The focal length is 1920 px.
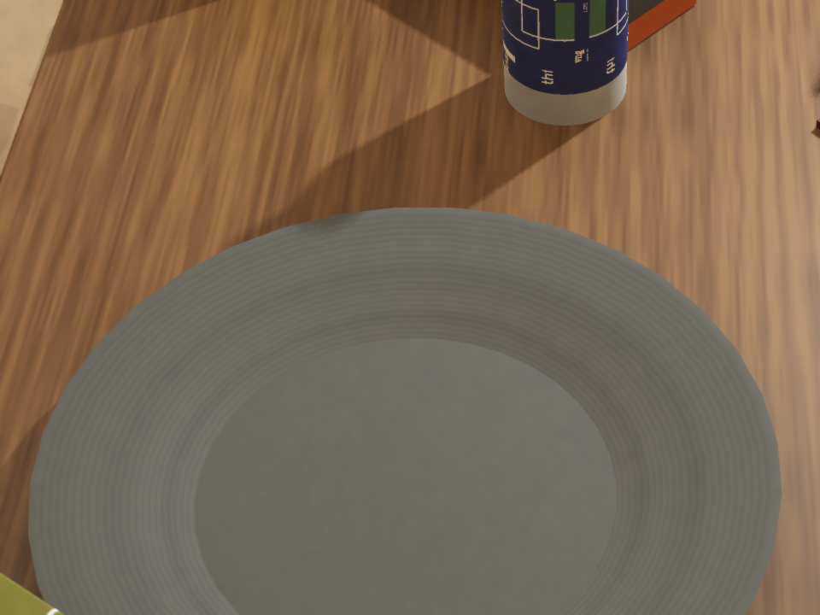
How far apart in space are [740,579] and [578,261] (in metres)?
0.139

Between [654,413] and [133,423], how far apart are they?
0.166 m

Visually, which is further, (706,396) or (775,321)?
(775,321)

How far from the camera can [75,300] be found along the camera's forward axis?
67.0cm

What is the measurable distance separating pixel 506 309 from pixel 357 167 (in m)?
0.100

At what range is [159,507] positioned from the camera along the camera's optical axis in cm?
59.3

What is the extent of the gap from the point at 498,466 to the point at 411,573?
0.048 m

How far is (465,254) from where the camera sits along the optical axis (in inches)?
25.75

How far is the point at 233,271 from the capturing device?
651 mm

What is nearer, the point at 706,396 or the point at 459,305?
the point at 706,396

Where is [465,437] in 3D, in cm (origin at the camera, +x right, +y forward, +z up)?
(1.8, 61.1, -4.1)

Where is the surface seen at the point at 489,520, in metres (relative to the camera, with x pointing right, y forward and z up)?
(0.024, 0.587, -0.065)

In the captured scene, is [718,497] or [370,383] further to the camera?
[370,383]

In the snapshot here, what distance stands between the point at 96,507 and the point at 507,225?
172 millimetres

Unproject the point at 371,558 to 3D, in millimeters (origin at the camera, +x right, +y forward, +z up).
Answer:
(-11, 580, -76)

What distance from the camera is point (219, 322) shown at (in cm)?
64.0

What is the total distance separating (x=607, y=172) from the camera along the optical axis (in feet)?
2.295

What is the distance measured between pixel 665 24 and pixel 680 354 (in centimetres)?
19.0

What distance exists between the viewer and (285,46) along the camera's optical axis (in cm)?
76.2

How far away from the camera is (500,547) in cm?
58.0

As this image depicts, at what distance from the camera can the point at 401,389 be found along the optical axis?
2.056 ft
